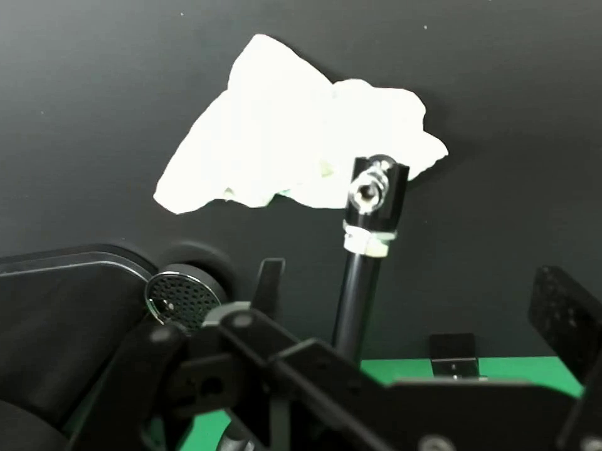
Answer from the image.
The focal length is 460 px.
What distance is pixel column 310, row 108 from the camera at? I need it in metres.
=> 0.382
Tell me how far into the scene pixel column 363, row 394 sits, measured from the camera. I need it in metres.
=> 0.083
At what distance from the camera does pixel column 38, row 117 appear? I need it in metres.
=> 0.454
